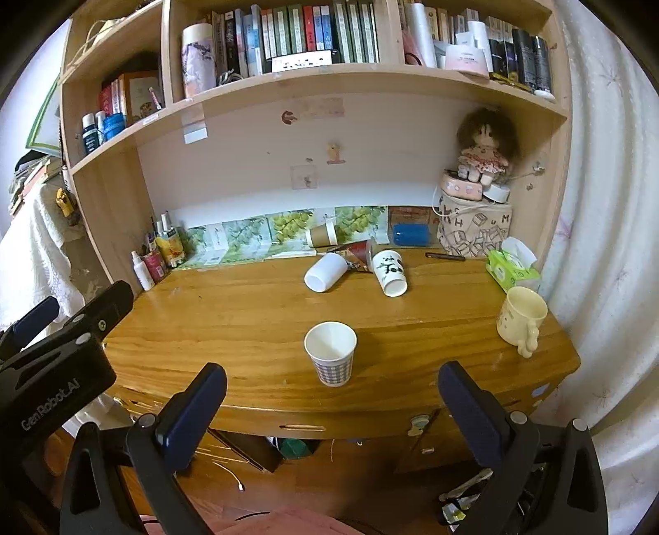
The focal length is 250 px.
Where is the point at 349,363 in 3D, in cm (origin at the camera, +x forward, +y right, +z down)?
(33.9, 2.1, 9.9)

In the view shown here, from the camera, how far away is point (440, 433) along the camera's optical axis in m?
0.45

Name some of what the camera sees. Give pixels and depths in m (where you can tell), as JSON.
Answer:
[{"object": "checked paper cup", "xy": [330, 358]}, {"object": "desk", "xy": [231, 321], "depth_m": 0.505}, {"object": "panda cup", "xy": [390, 272], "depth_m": 0.507}, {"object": "white cup", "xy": [325, 272], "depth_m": 0.539}]

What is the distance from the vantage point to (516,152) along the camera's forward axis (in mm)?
454

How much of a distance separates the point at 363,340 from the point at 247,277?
0.36 meters

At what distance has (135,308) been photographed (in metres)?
0.57

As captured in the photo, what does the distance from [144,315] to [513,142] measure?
42.07 inches

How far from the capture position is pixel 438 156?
592 mm

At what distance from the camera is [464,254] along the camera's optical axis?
0.62 m

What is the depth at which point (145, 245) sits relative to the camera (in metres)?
0.61

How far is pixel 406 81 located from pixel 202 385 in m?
0.73

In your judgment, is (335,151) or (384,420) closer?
(384,420)

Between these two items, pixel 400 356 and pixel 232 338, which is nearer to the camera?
pixel 400 356

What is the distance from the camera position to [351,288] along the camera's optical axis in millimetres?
560

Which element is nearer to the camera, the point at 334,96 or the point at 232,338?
the point at 232,338

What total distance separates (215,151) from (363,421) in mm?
752

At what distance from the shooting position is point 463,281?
54.9 centimetres

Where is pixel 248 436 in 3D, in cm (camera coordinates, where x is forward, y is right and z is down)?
(66.0, -26.5, 45.2)
